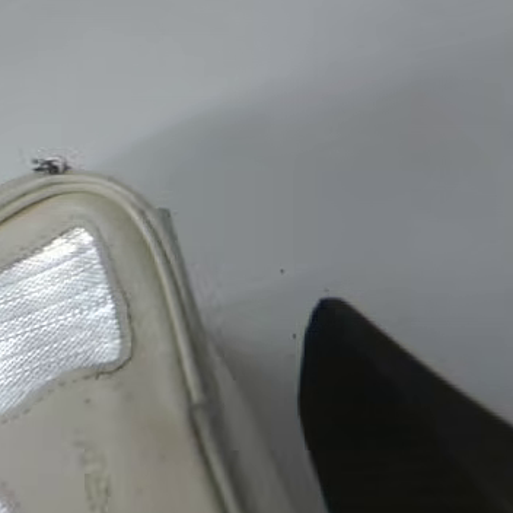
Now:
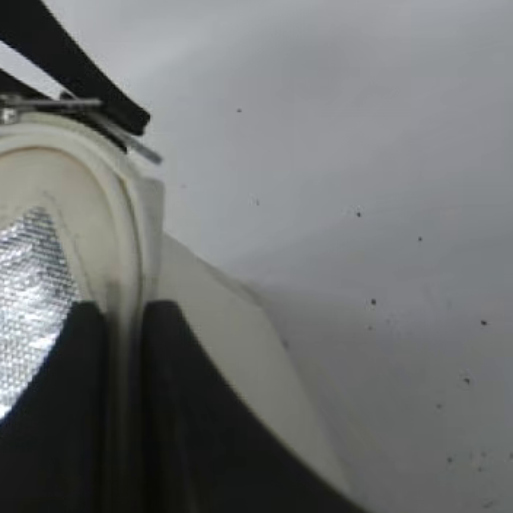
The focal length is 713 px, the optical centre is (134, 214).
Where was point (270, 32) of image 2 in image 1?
[214, 128]
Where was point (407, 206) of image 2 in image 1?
[317, 262]
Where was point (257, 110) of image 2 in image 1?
[204, 186]
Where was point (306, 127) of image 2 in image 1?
[242, 201]
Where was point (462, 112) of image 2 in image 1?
[356, 195]
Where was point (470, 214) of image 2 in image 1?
[362, 269]
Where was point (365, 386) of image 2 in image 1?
[287, 398]
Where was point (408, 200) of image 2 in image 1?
[318, 258]
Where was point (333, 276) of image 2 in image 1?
[263, 314]
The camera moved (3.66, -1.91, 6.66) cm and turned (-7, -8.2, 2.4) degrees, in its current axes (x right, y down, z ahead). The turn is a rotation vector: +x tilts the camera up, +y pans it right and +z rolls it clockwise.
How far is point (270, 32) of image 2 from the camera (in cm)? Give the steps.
Same point in image 1: (214, 128)
Lens distortion: small
Without the rotation = (214, 128) rotated by (7, 8.2, -2.4) degrees = (317, 28)
Disparity in x = 317 - 270 = 47 px
Pixels from centre = 317 - 134 = 183 px
Depth = (focal length × move right - pixels from centre × move ahead) / disparity = (713 × 3.66 - 183 × 6.66) / 47 = (2609.58 - 1218.78) / 47 = 1390.8 / 47 = 29.6 cm
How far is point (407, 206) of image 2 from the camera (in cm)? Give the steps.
Same point in image 1: (317, 262)
Lens distortion: small
Without the rotation = (317, 262) rotated by (7, 8.2, -2.4) degrees = (431, 165)
Disparity in y = 165 - 206 = -41 px
Pixels from centre = 165 - 214 = -49 px
Depth = (focal length × move down - pixels from centre × move ahead) / disparity = (713 × (-1.91) - (-49) × 6.66) / (-41) = (-1361.83 - (-326.34)) / (-41) = -1035.49 / (-41) = 25.3 cm
